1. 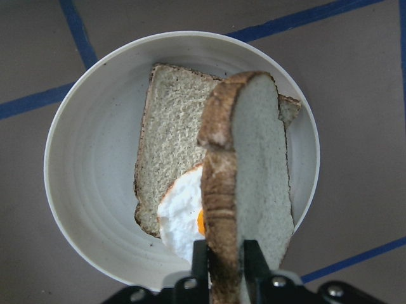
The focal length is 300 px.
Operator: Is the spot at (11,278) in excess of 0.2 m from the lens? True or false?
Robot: true
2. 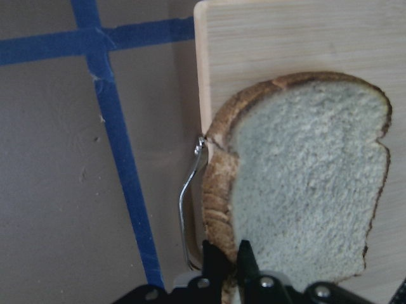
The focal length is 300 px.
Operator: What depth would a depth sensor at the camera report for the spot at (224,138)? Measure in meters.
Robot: 0.131 m
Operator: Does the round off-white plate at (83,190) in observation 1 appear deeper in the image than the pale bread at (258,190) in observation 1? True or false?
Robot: true
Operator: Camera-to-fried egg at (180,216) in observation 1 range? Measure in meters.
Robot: 0.222 m
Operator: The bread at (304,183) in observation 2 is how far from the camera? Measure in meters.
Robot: 0.150 m
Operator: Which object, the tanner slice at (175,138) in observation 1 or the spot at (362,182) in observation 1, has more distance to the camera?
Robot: the spot at (362,182) in observation 1
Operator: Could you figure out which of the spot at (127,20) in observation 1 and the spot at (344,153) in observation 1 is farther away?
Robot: the spot at (344,153) in observation 1
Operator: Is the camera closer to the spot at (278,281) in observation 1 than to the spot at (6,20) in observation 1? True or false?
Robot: true
